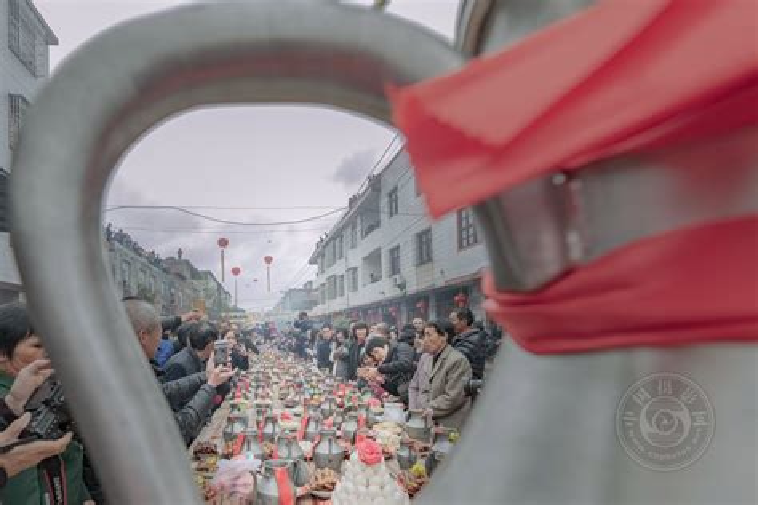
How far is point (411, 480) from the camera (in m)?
1.279
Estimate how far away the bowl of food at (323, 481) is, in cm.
123.4
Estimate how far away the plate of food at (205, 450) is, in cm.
177.7
